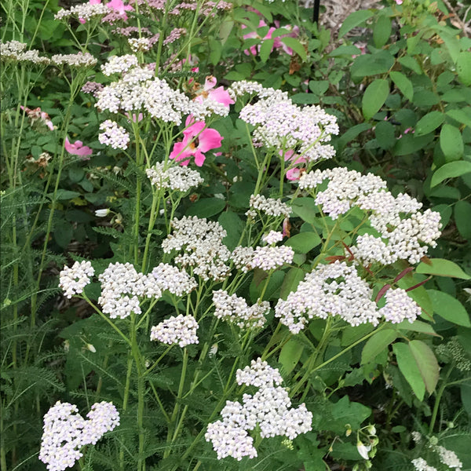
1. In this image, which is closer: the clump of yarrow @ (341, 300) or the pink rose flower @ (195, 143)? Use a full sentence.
Of the clump of yarrow @ (341, 300) and the pink rose flower @ (195, 143), the lower depth value goes to the clump of yarrow.
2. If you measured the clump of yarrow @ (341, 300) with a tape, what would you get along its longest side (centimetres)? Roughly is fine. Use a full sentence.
The longest visible dimension of the clump of yarrow @ (341, 300) is 9 centimetres.
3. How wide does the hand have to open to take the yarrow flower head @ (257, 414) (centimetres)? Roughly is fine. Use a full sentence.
For the yarrow flower head @ (257, 414), the width is 6 centimetres.
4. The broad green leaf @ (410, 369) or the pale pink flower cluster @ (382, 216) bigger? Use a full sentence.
Between the broad green leaf @ (410, 369) and the pale pink flower cluster @ (382, 216), the one that would be longer end to end is the pale pink flower cluster.
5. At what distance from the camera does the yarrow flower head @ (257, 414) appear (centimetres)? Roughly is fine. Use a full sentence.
The depth at the yarrow flower head @ (257, 414) is 60 centimetres.
